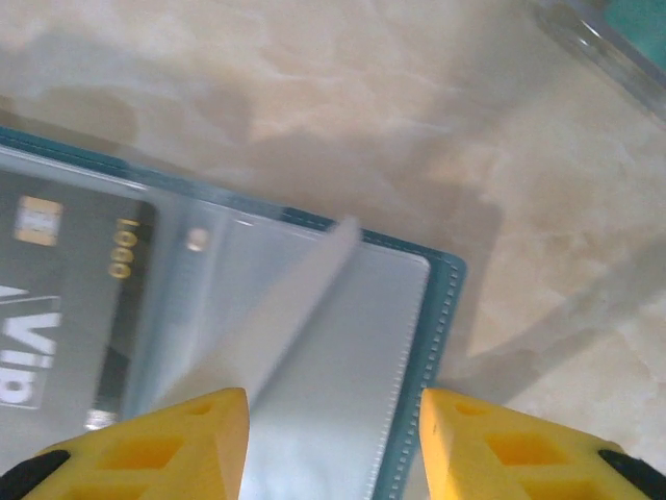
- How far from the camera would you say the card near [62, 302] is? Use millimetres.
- 102 mm
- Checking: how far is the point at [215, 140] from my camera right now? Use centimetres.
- 11.6 cm
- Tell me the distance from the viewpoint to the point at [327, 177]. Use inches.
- 4.8 in
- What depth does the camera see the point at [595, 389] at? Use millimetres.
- 142 mm
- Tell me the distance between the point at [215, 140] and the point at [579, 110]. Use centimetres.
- 11.6 cm
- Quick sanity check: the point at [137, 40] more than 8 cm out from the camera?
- yes
